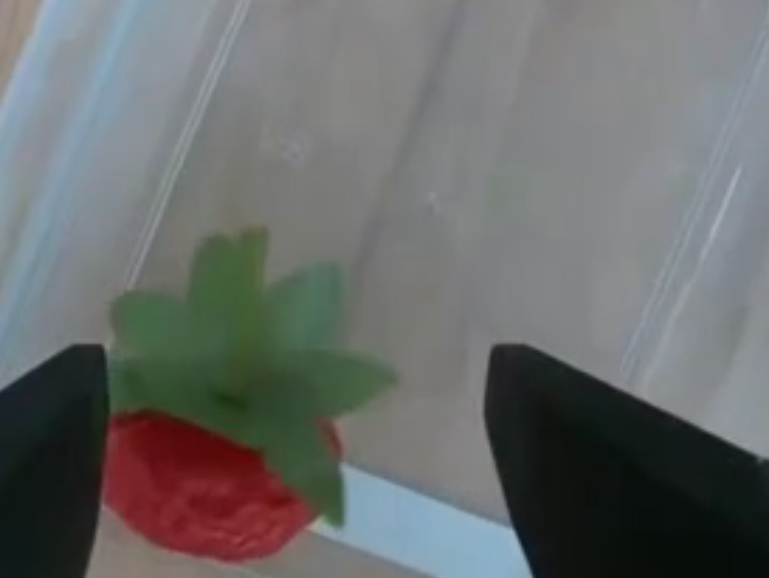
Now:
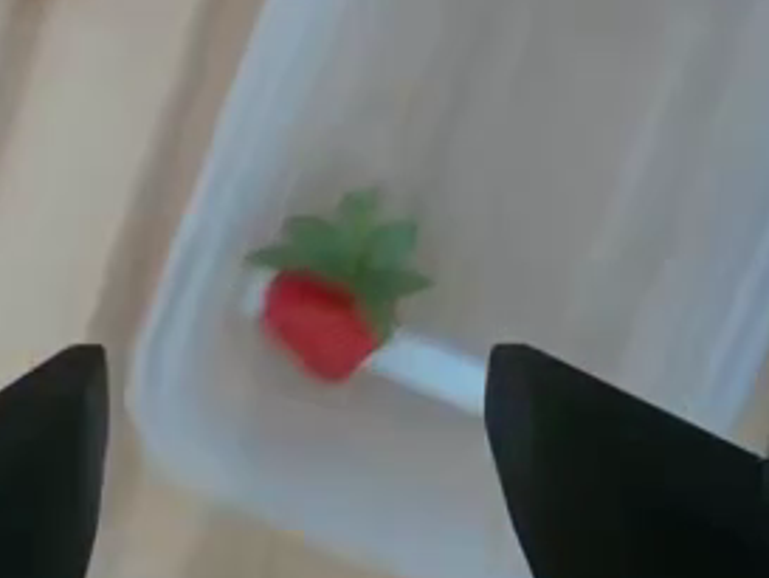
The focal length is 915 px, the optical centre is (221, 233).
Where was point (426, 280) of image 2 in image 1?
[381, 372]
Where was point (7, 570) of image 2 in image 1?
on the gripper
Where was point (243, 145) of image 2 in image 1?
[77, 137]
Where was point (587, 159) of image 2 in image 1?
[649, 174]
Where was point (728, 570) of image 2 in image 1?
on the gripper
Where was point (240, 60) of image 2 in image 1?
out of view
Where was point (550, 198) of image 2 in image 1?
[591, 238]
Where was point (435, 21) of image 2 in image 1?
out of view
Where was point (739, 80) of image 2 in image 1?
out of view
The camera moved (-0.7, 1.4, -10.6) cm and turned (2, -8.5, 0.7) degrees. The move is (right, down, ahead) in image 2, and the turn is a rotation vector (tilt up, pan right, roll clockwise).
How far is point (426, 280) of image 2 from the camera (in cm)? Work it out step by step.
Same point in image 1: (381, 372)
Lens distortion: small
With the camera's turn undone = (381, 372) rotated by (-2, 8.5, -0.7) degrees = (529, 408)
Shift in y = 408 - 280 = 128 px
Pixels from centre = 408 - 233 = 175 px
Depth = (focal length * move down - pixels from centre * move ahead) / shift = (915 * 1.4 - 175 * (-10.6)) / 128 = (1281 - (-1855)) / 128 = 3136 / 128 = 24.5 cm
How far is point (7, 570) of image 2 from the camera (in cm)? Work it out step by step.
Same point in image 1: it moves with the camera, so can't triangulate
Estimated depth ~ 7.1 cm
